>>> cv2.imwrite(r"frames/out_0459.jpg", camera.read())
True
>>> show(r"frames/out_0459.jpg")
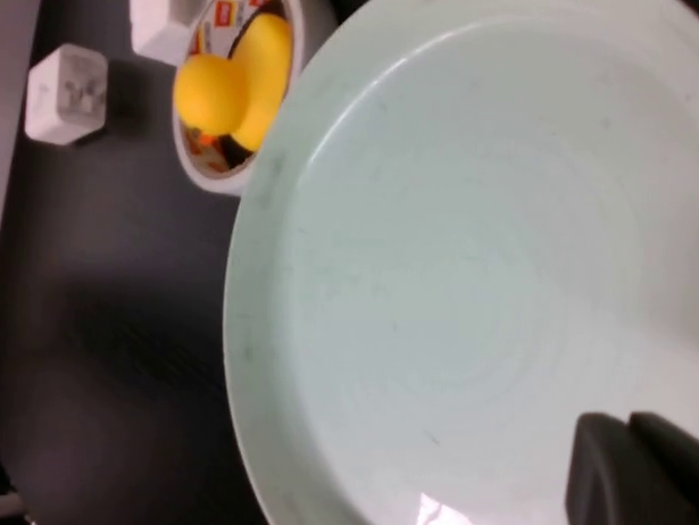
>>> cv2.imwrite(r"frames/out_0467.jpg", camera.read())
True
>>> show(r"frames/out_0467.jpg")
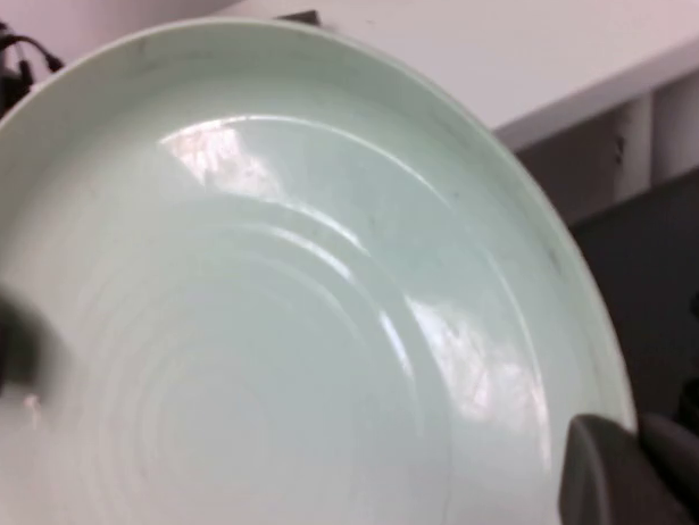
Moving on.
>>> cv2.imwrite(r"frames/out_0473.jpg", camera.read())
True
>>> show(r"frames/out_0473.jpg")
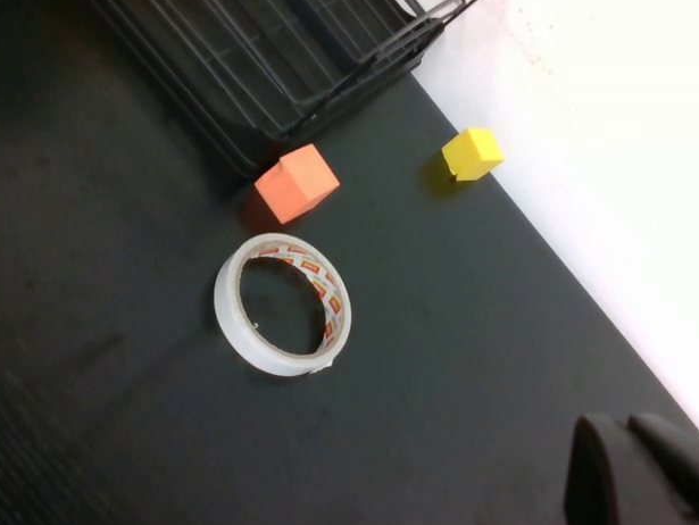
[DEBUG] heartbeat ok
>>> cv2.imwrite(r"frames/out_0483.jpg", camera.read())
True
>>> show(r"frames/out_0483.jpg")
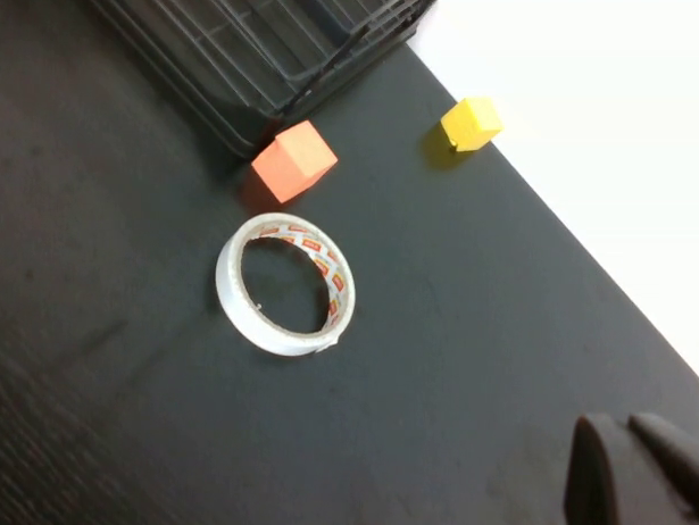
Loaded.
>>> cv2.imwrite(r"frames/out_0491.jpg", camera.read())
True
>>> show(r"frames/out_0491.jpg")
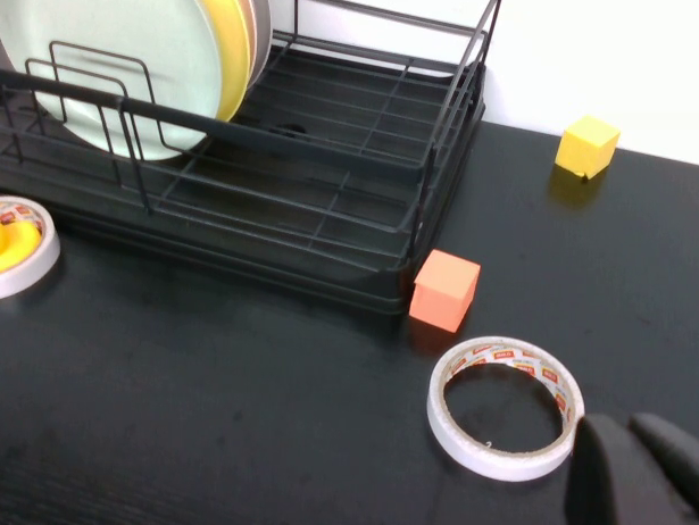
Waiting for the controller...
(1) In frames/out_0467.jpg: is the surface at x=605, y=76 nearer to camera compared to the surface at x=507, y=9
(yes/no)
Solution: yes
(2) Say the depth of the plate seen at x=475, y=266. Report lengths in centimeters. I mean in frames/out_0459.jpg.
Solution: ~22 cm
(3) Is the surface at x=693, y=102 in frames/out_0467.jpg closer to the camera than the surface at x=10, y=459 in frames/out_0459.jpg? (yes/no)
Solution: no
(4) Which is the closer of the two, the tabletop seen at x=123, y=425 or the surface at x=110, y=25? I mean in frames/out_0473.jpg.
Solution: the tabletop seen at x=123, y=425
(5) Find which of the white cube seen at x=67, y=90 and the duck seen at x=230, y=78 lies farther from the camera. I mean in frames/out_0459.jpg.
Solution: the white cube
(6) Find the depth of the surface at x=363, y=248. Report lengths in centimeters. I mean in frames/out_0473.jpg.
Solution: ~56 cm
